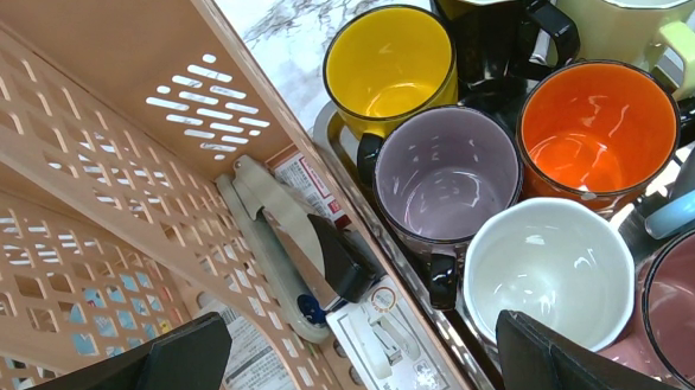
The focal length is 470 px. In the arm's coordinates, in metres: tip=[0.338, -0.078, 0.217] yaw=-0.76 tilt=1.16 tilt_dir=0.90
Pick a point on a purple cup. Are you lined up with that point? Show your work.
Purple cup: at (448, 170)
Going straight down, the gripper lands at: (420, 360)
Error right in the image ~ 0.024 m
Error up in the image ~ 0.140 m
Image right, in the arm's axes = (cos(yaw), sin(yaw)) = (cos(-0.76), sin(-0.76)) = (0.725, -0.689)
Image up, in the arm's axes = (-sin(yaw), cos(yaw)) = (0.689, 0.725)
Move = error right * image right + error up * image up = 0.024 * (0.725, -0.689) + 0.140 * (0.689, 0.725) = (0.114, 0.085) m
New position = tip + move = (0.338, -0.078) + (0.114, 0.085) = (0.452, 0.007) m
Distance to move = sqrt(0.114**2 + 0.085**2) = 0.142 m
Lined up (within 0.02 m)? 0.142 >= 0.02, so no
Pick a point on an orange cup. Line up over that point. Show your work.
Orange cup: at (599, 122)
Going straight down, the gripper lands at: (420, 360)
Error right in the image ~ 0.128 m
Error up in the image ~ 0.157 m
Image right, in the arm's axes = (cos(yaw), sin(yaw)) = (cos(-0.76), sin(-0.76)) = (0.725, -0.689)
Image up, in the arm's axes = (-sin(yaw), cos(yaw)) = (0.689, 0.725)
Move = error right * image right + error up * image up = 0.128 * (0.725, -0.689) + 0.157 * (0.689, 0.725) = (0.201, 0.026) m
New position = tip + move = (0.338, -0.078) + (0.201, 0.026) = (0.539, -0.052) m
Distance to move = sqrt(0.201**2 + 0.026**2) = 0.203 m
Lined up to begin with (within 0.02 m)? 0.203 >= 0.02, so no
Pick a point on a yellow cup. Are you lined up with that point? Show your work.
Yellow cup: at (391, 59)
Going straight down, the gripper lands at: (420, 360)
Error right in the image ~ -0.013 m
Error up in the image ~ 0.223 m
Image right, in the arm's axes = (cos(yaw), sin(yaw)) = (cos(-0.76), sin(-0.76)) = (0.725, -0.689)
Image up, in the arm's axes = (-sin(yaw), cos(yaw)) = (0.689, 0.725)
Move = error right * image right + error up * image up = -0.013 * (0.725, -0.689) + 0.223 * (0.689, 0.725) = (0.144, 0.171) m
New position = tip + move = (0.338, -0.078) + (0.144, 0.171) = (0.482, 0.093) m
Distance to move = sqrt(0.144**2 + 0.171**2) = 0.224 m
Lined up (within 0.02 m)? 0.224 >= 0.02, so no
